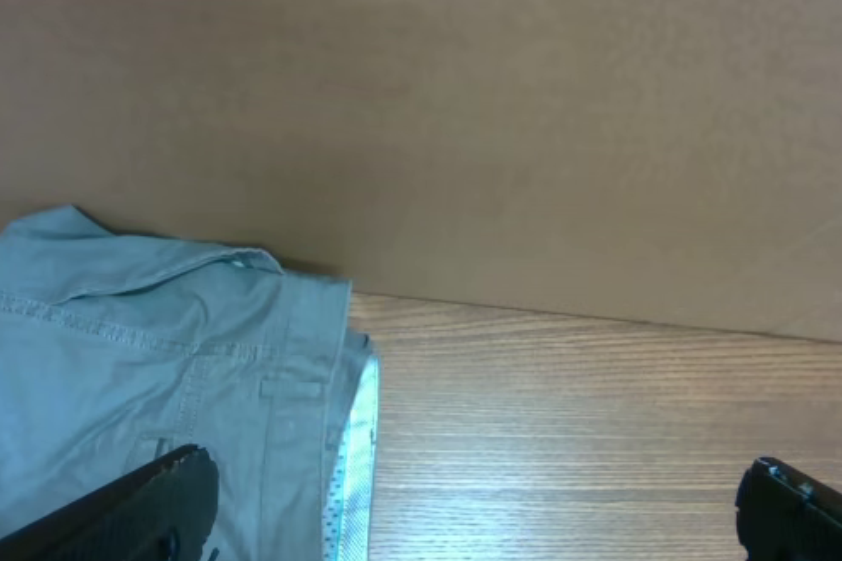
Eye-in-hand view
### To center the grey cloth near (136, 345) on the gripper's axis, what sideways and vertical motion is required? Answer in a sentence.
The sideways and vertical offset from the gripper's axis to the grey cloth near (136, 345) is 22.7cm to the left and 12.4cm down.

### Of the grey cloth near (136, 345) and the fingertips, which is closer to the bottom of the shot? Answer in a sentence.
The fingertips are nearer the bottom of the shot than the grey cloth near (136, 345).

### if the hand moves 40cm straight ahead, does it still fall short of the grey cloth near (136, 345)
Nope.

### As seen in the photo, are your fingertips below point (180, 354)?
Yep.

